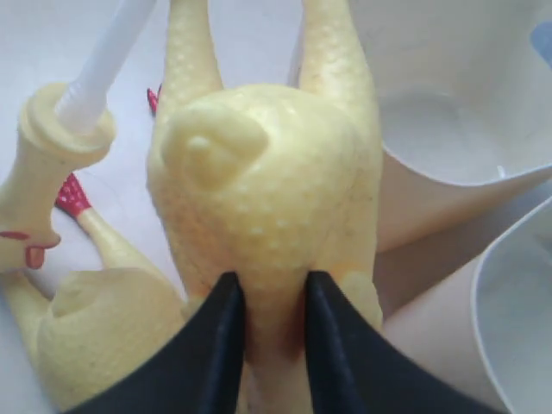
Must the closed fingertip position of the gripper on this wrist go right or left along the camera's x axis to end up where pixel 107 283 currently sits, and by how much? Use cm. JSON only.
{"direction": "left", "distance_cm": 9.1}

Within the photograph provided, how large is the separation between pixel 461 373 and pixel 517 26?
31.9 centimetres

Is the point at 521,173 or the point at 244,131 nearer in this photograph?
the point at 244,131

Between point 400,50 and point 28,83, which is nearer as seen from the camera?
point 28,83

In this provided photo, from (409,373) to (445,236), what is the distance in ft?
1.074

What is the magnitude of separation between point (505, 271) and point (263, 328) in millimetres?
323

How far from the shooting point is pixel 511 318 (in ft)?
1.132

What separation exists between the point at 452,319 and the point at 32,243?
24.6 cm

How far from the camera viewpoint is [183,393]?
0.208 ft

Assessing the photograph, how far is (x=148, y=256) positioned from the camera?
31.8cm

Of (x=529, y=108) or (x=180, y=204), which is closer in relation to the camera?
(x=180, y=204)

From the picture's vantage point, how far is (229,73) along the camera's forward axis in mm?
411

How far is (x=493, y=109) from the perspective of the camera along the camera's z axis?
0.436 metres

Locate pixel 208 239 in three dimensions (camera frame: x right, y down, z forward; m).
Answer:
(-0.017, 0.013, 0.111)

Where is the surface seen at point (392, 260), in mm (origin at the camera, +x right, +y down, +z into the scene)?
(97, 58, 351)

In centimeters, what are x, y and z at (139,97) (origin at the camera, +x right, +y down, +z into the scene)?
(-12.0, -8.1, 38.0)

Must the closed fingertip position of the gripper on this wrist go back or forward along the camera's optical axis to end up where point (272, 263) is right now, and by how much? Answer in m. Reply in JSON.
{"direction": "back", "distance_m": 0.018}

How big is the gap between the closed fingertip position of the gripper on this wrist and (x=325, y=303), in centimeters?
2.9

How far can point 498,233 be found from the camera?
1.254 feet

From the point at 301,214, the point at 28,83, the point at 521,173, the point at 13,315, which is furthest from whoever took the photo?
the point at 28,83

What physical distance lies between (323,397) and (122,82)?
1.188ft

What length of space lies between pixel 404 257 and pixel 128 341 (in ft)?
0.739

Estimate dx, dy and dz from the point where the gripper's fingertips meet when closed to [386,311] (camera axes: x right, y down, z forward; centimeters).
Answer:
(8.7, 6.2, 20.8)

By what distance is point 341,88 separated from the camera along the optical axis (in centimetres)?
14.4

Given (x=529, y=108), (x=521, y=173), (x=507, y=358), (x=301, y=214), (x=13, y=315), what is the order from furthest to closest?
1. (x=529, y=108)
2. (x=507, y=358)
3. (x=13, y=315)
4. (x=521, y=173)
5. (x=301, y=214)

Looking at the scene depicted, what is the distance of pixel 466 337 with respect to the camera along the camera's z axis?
211 millimetres

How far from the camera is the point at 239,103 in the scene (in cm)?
11.2
